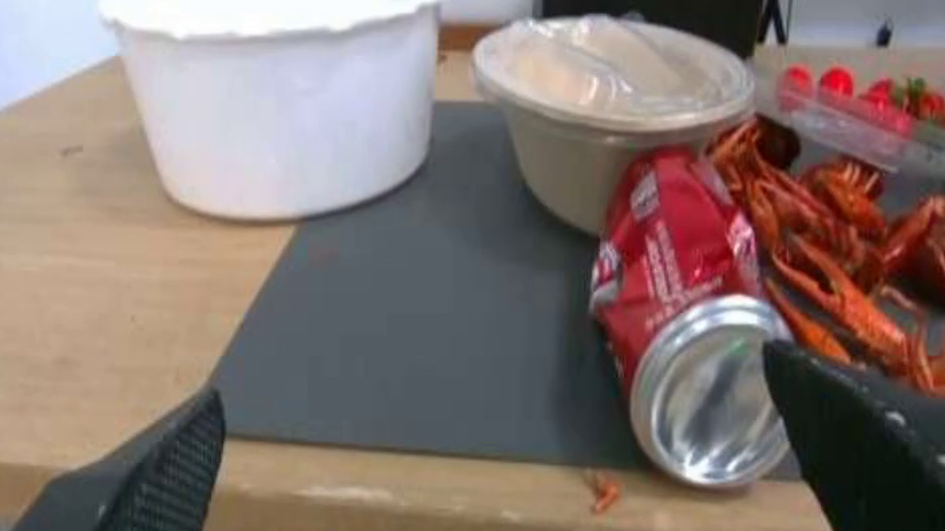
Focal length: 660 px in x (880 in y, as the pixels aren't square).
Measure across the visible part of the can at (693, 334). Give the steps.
True size ~ 12.8 cm
Edges: (633, 163), (747, 484)
Size in pixels = sqrt((747 - 633)**2 + (484 - 163)**2) = 341 px
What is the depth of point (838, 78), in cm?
51.4
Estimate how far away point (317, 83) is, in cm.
35.7
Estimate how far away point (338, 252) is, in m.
0.37
